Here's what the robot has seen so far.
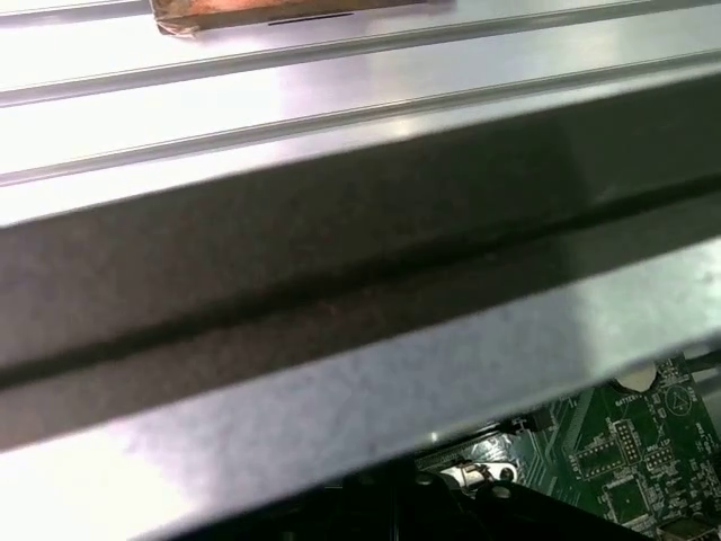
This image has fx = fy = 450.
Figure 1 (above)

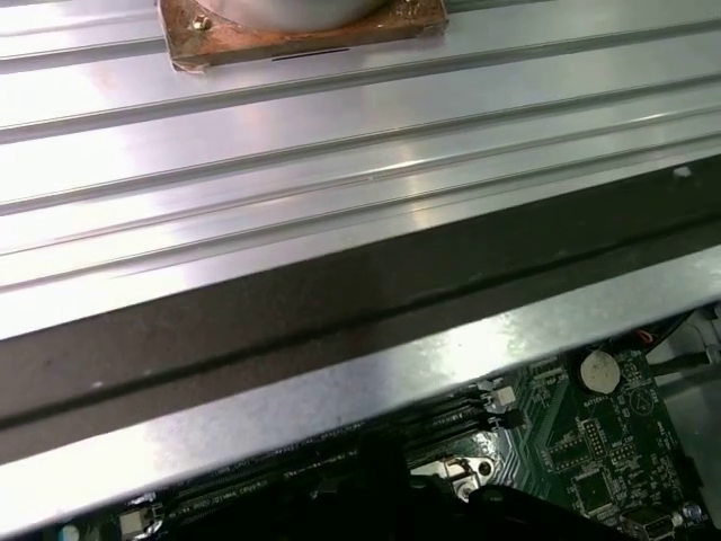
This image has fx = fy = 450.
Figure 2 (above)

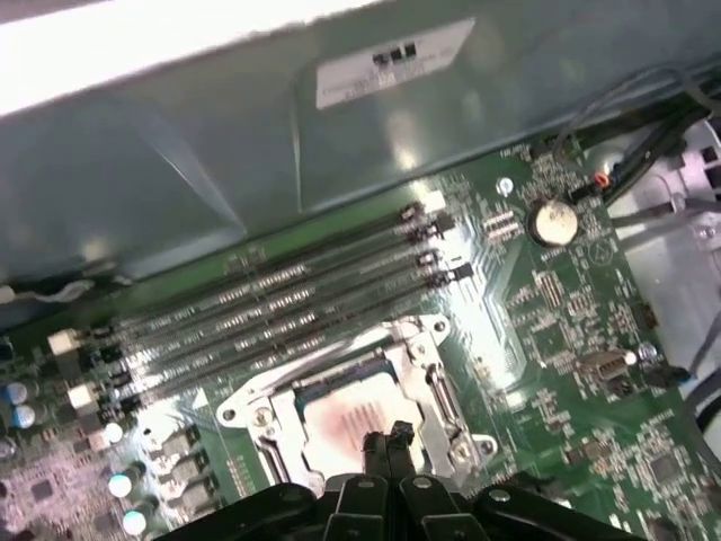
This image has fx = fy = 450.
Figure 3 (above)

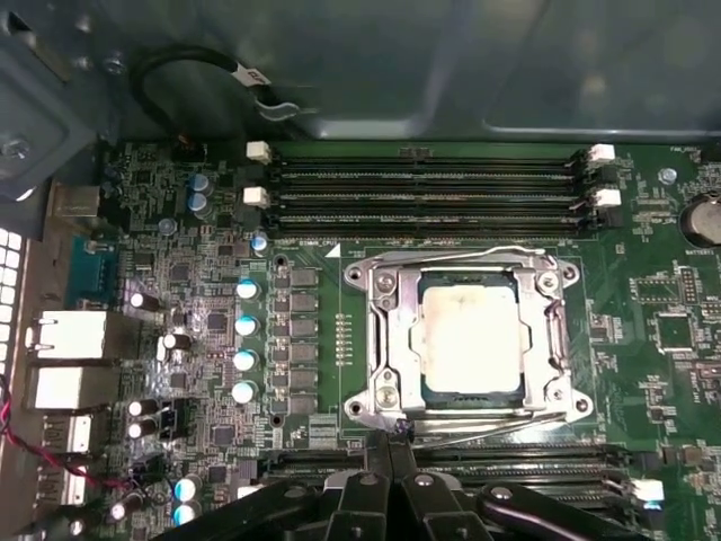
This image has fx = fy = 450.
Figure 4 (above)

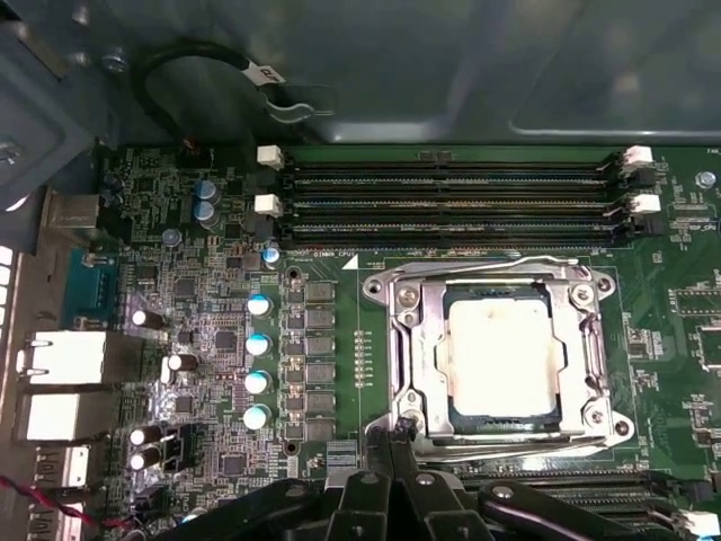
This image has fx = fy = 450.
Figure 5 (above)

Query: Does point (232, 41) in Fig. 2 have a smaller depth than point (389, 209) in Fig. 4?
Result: No.
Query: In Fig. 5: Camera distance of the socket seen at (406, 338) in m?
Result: 0.172
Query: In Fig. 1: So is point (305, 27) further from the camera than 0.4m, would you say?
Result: No.
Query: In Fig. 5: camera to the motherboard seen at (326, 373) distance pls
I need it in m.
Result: 0.166
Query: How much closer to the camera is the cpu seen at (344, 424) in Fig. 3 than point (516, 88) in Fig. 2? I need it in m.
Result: 0.086
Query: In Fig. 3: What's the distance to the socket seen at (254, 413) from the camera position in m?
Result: 0.178
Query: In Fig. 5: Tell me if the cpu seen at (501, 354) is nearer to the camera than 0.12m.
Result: No.
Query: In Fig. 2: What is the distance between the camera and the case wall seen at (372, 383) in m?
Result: 0.050
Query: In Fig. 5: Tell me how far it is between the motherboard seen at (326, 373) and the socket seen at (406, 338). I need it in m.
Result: 0.033
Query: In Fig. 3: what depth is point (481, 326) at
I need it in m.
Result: 0.198
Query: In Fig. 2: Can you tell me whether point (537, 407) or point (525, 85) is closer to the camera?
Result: point (537, 407)
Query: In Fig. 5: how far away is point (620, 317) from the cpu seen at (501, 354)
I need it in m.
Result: 0.056
